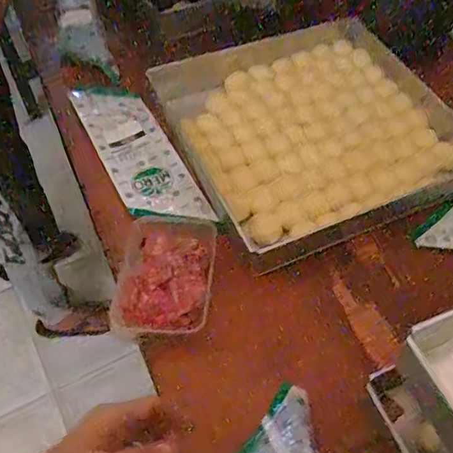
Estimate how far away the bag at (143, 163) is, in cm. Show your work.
Edge pixels: (69, 92), (218, 221)
True span ≈ 31.9 cm
Span in the image = √((218 − 69)² + (221 − 92)²) = 197 px
Focal length ≈ 500 px
Distance = focal length × true span / span in the image = 500 × 31.9 / 197 = 81.0 cm
